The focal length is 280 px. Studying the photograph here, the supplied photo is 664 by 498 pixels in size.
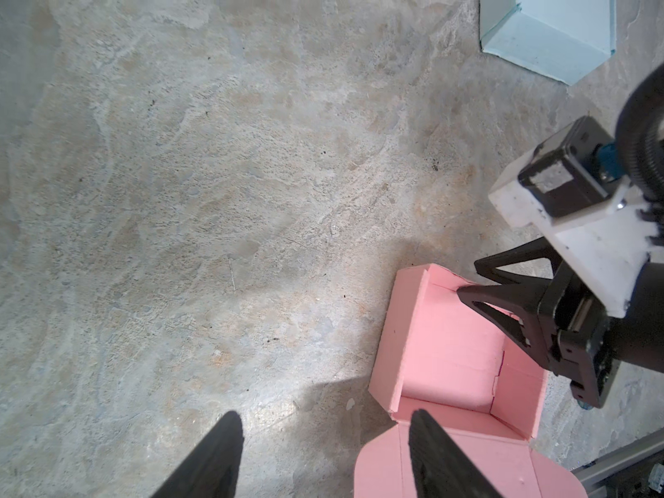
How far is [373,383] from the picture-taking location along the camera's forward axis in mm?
230

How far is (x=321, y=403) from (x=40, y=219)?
220 mm

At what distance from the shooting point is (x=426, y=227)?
26.9 centimetres

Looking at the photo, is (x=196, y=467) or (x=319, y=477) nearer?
(x=196, y=467)

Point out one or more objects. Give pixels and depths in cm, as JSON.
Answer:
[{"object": "box", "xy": [454, 345], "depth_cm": 26.6}]

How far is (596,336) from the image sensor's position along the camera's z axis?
15.6 cm

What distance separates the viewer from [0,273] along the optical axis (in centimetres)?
15.5

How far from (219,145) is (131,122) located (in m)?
0.055

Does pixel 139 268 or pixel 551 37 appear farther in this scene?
pixel 551 37

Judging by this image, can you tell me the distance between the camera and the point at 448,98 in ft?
0.952

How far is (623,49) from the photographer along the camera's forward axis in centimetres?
41.3

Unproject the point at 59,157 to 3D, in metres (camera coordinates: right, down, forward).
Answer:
(-0.168, -0.053, 0.171)

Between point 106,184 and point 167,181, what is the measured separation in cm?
3.5

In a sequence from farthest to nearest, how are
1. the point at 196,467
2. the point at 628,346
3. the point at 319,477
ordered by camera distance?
the point at 319,477
the point at 628,346
the point at 196,467

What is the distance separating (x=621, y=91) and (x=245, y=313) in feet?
1.848

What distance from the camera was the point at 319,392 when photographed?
218 mm

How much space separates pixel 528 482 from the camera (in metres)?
0.213

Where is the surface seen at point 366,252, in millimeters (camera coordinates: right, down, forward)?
(29, 4, 243)
